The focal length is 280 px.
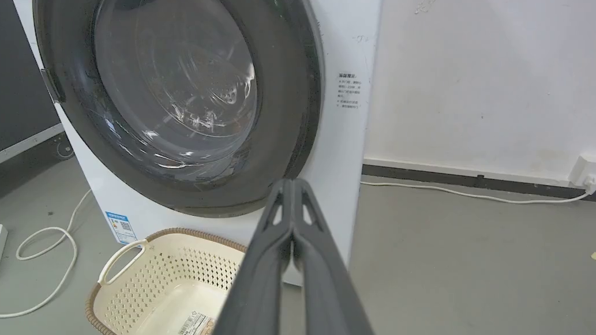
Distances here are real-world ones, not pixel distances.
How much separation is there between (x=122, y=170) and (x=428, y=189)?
91.6cm

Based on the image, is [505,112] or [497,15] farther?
[505,112]

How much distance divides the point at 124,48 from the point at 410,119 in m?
0.800

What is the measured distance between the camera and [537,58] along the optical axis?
30.00 inches

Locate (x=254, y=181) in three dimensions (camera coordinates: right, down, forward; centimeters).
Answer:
(-7.1, 2.3, 45.2)

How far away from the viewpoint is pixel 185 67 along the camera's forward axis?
1.526ft

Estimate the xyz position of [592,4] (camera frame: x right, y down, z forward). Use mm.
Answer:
(720, -400, 673)

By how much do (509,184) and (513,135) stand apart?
171mm

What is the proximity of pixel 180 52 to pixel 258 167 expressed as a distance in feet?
0.748

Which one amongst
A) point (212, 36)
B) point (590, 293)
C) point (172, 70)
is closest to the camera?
point (212, 36)

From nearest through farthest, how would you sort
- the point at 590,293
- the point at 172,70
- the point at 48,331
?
1. the point at 172,70
2. the point at 48,331
3. the point at 590,293

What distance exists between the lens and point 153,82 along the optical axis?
494 millimetres

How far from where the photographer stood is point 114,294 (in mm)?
516

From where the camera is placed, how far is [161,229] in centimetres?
65.2

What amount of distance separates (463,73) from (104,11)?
0.873 meters

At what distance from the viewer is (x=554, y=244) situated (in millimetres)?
763

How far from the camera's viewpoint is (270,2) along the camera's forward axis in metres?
0.322

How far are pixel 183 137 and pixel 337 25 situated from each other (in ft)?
1.134

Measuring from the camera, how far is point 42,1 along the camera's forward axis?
401 mm

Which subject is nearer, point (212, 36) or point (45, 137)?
point (212, 36)

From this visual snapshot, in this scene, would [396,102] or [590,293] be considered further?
[396,102]

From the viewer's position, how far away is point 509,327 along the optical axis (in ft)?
1.890

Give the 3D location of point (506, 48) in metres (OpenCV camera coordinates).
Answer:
(0.560, -0.320, 0.767)
